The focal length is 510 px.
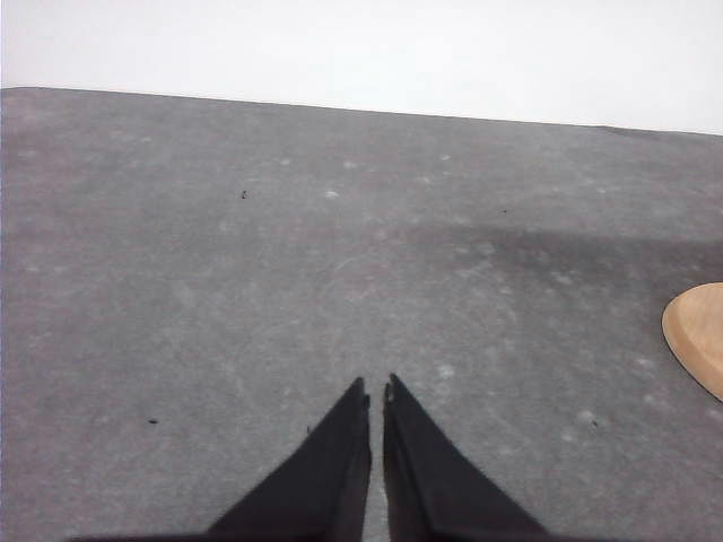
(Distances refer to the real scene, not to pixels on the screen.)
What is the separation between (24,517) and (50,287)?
0.164 m

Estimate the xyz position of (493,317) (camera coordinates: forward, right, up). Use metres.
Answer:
(0.339, 0.077, -0.031)

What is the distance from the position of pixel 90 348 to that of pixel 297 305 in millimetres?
118

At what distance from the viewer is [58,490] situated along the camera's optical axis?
213mm

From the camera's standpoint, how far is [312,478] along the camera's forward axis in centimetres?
8.2

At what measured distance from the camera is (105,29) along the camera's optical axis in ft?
2.073

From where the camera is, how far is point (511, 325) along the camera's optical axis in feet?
1.093

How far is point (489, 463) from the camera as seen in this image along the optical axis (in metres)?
0.243

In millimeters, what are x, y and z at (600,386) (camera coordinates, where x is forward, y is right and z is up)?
(294, 128, -66)

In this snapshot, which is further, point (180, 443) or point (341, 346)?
point (341, 346)

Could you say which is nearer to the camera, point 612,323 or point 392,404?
point 392,404

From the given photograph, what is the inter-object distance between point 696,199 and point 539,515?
449 millimetres

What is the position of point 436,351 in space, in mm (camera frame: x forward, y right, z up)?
(305, 36, -49)

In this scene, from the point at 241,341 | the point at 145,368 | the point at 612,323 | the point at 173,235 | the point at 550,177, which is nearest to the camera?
the point at 145,368

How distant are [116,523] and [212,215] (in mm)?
263

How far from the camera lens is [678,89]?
2.317 ft

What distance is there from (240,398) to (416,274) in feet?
0.526

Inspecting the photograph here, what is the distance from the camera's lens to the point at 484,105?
2.316ft

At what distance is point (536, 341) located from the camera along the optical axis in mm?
322

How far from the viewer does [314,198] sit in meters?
0.465

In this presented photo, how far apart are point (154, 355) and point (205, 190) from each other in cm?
21.2

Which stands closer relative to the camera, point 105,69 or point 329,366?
point 329,366

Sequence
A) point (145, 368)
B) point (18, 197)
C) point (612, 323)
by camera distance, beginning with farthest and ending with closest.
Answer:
point (18, 197)
point (612, 323)
point (145, 368)
